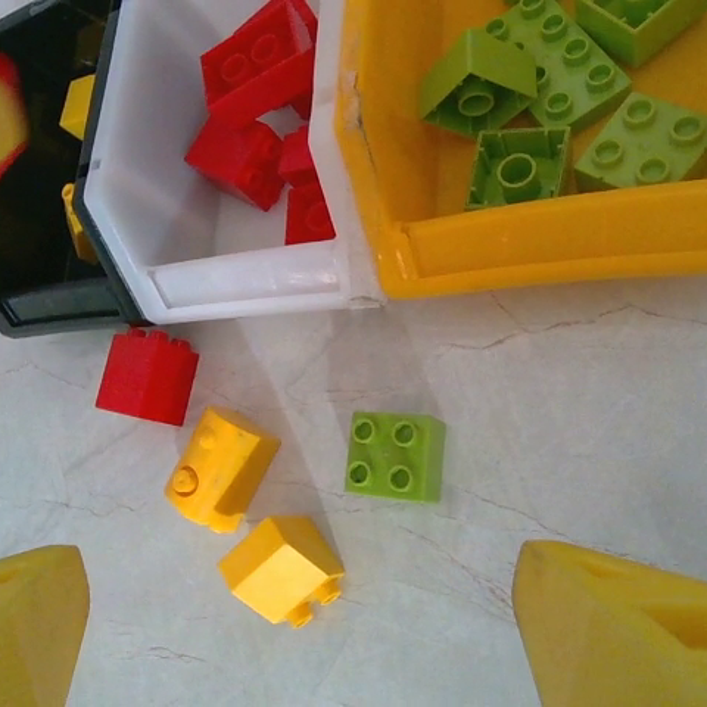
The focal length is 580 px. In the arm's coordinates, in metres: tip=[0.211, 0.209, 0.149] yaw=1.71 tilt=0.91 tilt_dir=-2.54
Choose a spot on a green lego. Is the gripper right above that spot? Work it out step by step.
Green lego: at (395, 449)
Going straight down, the gripper lands at: (492, 558)
Offset right in the image ≈ -0.026 m
Offset up in the image ≈ 0.039 m
Image right, in the arm's axes = (cos(yaw), sin(yaw)) = (cos(1.71), sin(1.71)) = (-0.139, 0.990)
Image up, in the arm's axes = (-sin(yaw), cos(yaw)) = (-0.990, -0.139)
Move = offset right · image right + offset up · image up = -0.026 · (-0.139, 0.990) + 0.039 · (-0.990, -0.139) = (-0.035, -0.031) m
New position = tip + move = (0.211, 0.209) + (-0.035, -0.031) = (0.176, 0.178) m
Distance to move = √((-0.035)² + (-0.031)²) = 0.047 m
Lined up (within 0.02 m)? 0.047 ≥ 0.02, so no
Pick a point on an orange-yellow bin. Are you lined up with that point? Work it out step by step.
Orange-yellow bin: at (408, 165)
Going straight down, the gripper lands at: (492, 558)
Offset right in the image ≈ -0.004 m
Offset up in the image ≈ 0.140 m
Image right, in the arm's axes = (cos(yaw), sin(yaw)) = (cos(1.71), sin(1.71)) = (-0.139, 0.990)
Image up, in the arm's axes = (-sin(yaw), cos(yaw)) = (-0.990, -0.139)
Move = offset right · image right + offset up · image up = -0.004 · (-0.139, 0.990) + 0.140 · (-0.990, -0.139) = (-0.138, -0.023) m
New position = tip + move = (0.211, 0.209) + (-0.138, -0.023) = (0.073, 0.186) m
Distance to move = √((-0.138)² + (-0.023)²) = 0.140 m
Lined up (within 0.02 m)? 0.140 ≥ 0.02, so no
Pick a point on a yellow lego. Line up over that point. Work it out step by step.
Yellow lego: at (285, 567)
Going straight down, the gripper lands at: (492, 558)
Offset right in the image ≈ -0.070 m
Offset up in the image ≈ -0.002 m
Image right, in the arm's axes = (cos(yaw), sin(yaw)) = (cos(1.71), sin(1.71)) = (-0.139, 0.990)
Image up, in the arm's axes = (-sin(yaw), cos(yaw)) = (-0.990, -0.139)
Move = offset right · image right + offset up · image up = -0.070 · (-0.139, 0.990) + (-0.002) · (-0.990, -0.139) = (0.012, -0.069) m
New position = tip + move = (0.211, 0.209) + (0.012, -0.069) = (0.223, 0.140) m
Distance to move = √(0.012² + (-0.069)²) = 0.070 m
Lined up to begin with (within 0.02 m)? 0.070 ≥ 0.02, so no
